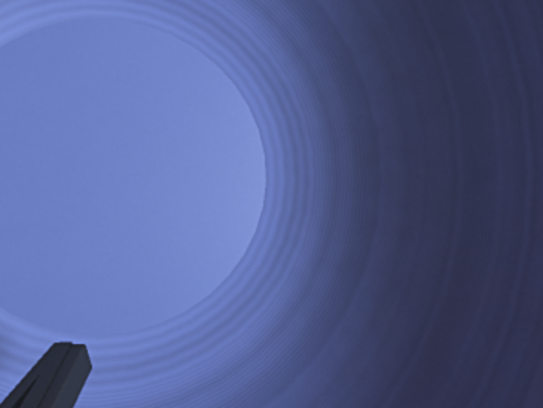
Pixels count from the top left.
What is the depth value of the spot at (430, 258) (centimetres)? Tell me briefly.
Somewhere near 12.0 cm.
Is the bowl @ (222, 177) at less than 6 cm from the camera? Write 1 for yes and 0 for no.
0
I need to know: is the spot at (211, 45) over 10 cm from the camera? Write 1 for yes and 0 for no.
1
What is the depth value of the spot at (301, 253) (centimetres)? Tell me briefly.
13.8 cm from the camera.
Distance of the spot at (314, 186) relative to the spot at (180, 361) (centimetres)? Tell me briefly.
My estimate is 5.2 cm.
For this image, is the spot at (378, 140) less than 8 cm away from the camera? Write 1 for yes and 0 for no.
0
